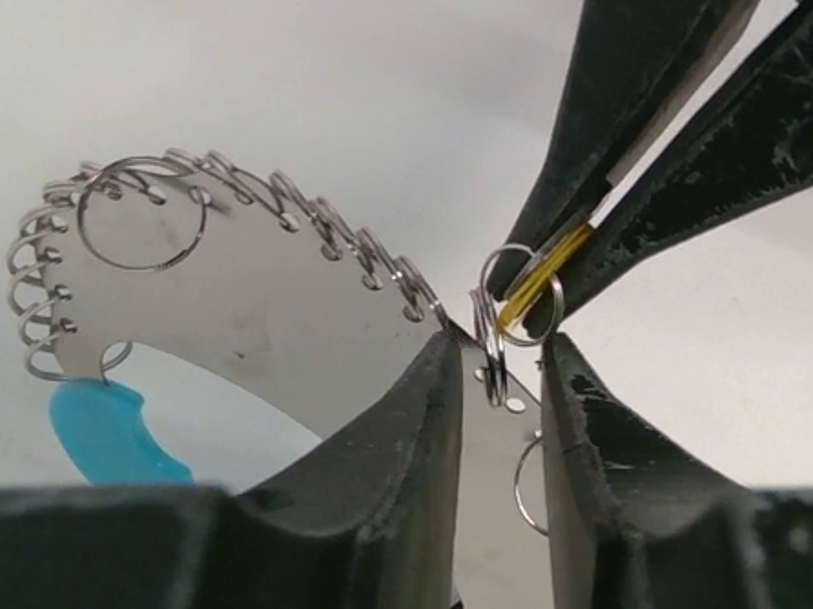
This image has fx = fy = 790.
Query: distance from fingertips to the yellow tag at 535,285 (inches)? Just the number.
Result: 0.7
